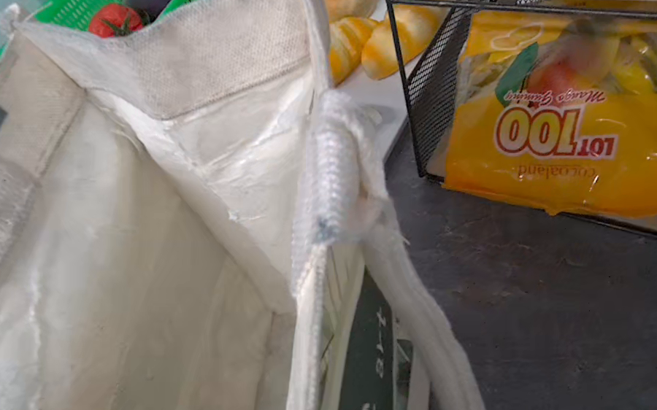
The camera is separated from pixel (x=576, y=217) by 353 mm.
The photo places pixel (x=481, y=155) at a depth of 314 mm.
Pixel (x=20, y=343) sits 157 mm from the camera.
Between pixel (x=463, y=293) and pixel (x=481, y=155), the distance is 94 mm.
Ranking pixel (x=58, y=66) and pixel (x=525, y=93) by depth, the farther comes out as pixel (x=525, y=93).
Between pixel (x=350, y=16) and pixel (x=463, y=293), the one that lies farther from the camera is pixel (x=350, y=16).
